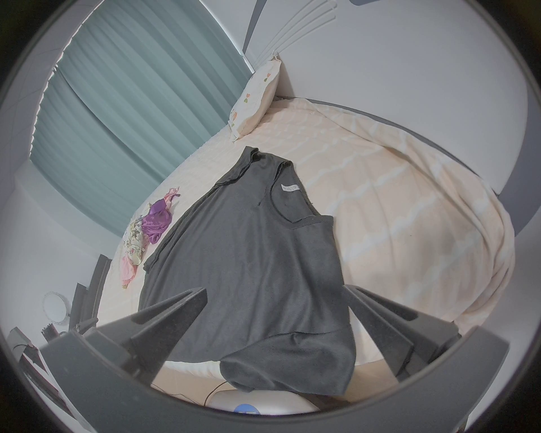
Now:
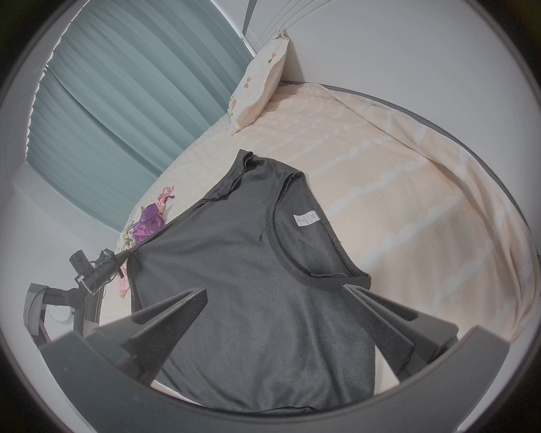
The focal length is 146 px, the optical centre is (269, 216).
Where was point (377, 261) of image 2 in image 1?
[336, 208]
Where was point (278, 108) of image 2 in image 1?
[272, 119]
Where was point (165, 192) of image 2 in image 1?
[171, 192]
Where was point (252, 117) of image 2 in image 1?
[251, 127]
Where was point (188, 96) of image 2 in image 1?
[191, 108]
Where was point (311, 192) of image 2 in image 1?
[296, 174]
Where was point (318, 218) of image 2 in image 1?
[298, 188]
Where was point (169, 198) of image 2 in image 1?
[175, 196]
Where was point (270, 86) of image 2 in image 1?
[265, 101]
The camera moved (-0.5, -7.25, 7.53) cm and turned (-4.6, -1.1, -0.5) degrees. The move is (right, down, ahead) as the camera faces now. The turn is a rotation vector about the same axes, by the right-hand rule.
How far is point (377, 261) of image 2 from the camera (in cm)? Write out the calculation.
In image 1: (336, 208)
Lens distortion: too large to triangulate
Depth by eye ≈ 12.4 cm
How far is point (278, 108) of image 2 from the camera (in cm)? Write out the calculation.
In image 1: (272, 119)
Lens distortion: too large to triangulate
Depth by eye ≈ 46.4 cm
